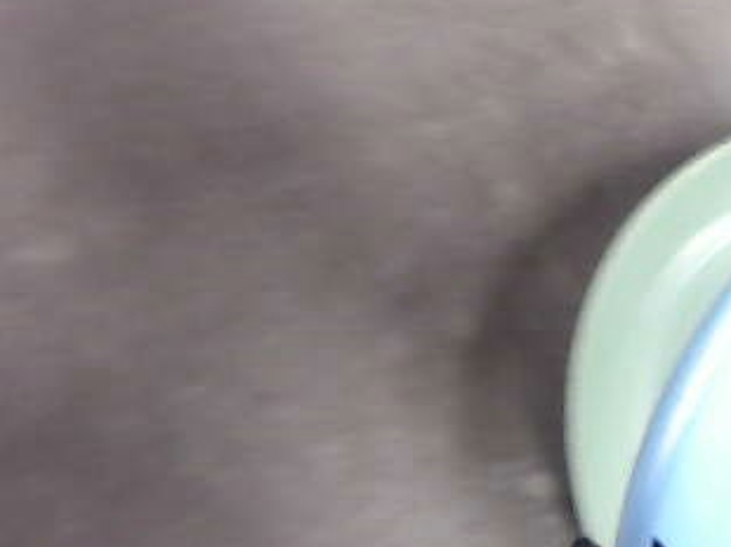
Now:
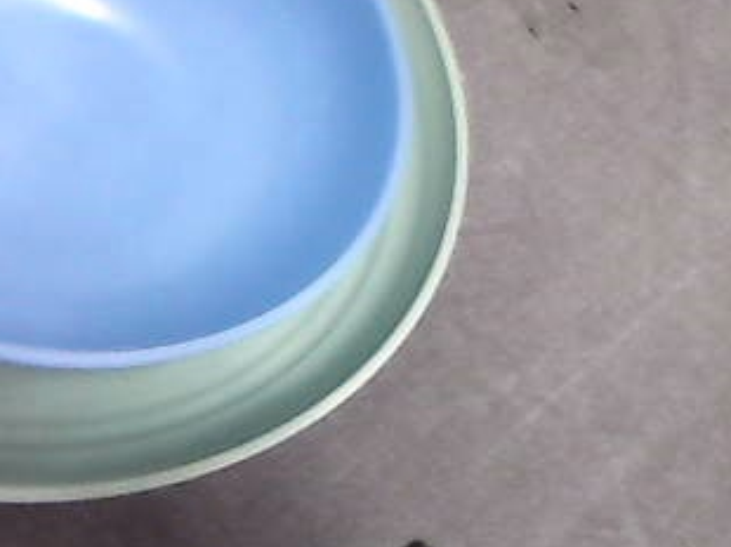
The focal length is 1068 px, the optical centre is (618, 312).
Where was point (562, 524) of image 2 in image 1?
out of view
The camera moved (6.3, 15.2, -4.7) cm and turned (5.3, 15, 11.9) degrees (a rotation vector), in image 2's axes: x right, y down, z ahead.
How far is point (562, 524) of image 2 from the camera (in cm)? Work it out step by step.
Match in image 1: out of view, so can't triangulate
Estimated depth ≈ 32.0 cm
